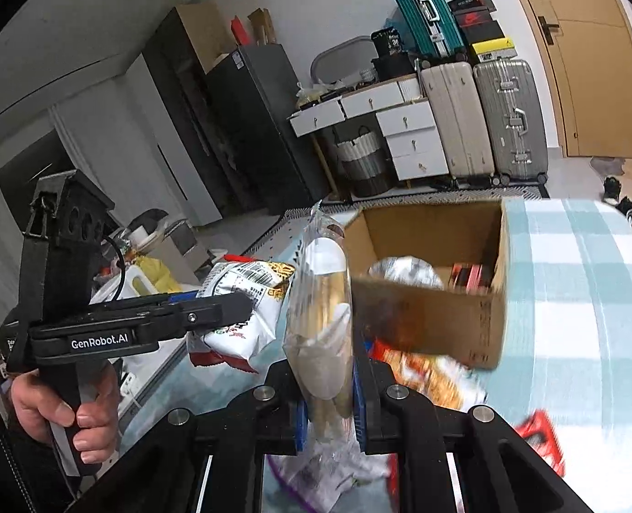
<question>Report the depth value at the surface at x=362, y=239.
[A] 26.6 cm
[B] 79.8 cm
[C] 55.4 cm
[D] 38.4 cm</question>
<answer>[D] 38.4 cm</answer>
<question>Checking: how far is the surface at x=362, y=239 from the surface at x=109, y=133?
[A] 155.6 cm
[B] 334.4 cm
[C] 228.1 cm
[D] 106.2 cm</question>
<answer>[B] 334.4 cm</answer>
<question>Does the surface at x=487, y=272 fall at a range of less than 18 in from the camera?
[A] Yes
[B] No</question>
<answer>[A] Yes</answer>
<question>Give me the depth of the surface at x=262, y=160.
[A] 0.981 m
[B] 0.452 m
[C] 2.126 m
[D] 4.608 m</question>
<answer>[C] 2.126 m</answer>
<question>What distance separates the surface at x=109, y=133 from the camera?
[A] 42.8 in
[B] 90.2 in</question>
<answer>[B] 90.2 in</answer>
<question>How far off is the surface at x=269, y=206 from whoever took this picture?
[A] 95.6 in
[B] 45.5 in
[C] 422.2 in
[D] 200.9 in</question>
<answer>[A] 95.6 in</answer>
